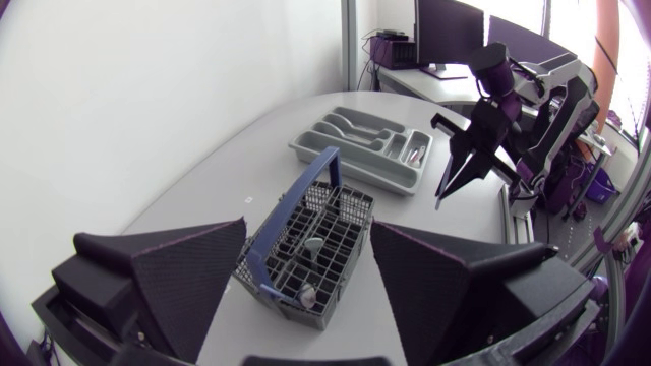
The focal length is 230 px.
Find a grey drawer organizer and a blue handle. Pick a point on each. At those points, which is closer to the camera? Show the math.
Grey drawer organizer: at (376, 142), depth ≈ 64.3 cm
Blue handle: at (329, 157), depth ≈ 31.6 cm
Depths: 31.6 < 64.3
Answer: blue handle
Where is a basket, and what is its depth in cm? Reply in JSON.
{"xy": [321, 209], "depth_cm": 35.4}
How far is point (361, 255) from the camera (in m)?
0.417
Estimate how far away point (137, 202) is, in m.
0.517
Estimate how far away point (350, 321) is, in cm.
31.7
